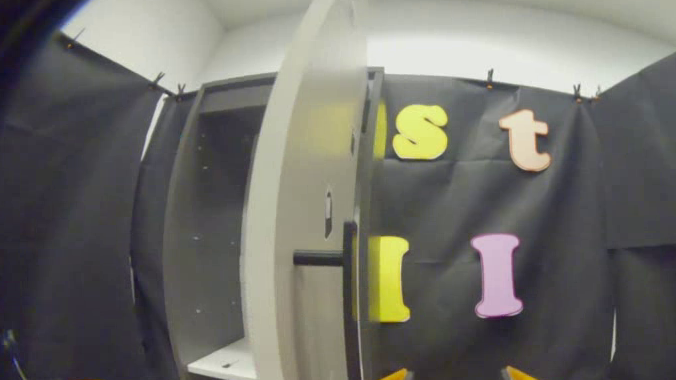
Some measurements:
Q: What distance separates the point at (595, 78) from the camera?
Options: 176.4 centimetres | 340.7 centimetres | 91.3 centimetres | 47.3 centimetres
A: 91.3 centimetres
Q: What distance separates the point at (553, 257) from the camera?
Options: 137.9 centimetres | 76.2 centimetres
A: 76.2 centimetres
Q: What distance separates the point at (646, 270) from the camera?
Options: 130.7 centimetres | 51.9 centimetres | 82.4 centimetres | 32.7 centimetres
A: 51.9 centimetres
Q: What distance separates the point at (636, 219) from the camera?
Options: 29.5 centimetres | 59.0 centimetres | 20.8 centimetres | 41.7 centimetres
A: 59.0 centimetres
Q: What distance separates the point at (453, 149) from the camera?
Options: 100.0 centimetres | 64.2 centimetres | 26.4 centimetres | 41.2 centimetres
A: 100.0 centimetres
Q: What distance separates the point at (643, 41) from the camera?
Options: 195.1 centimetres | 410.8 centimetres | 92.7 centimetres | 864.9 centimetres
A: 92.7 centimetres
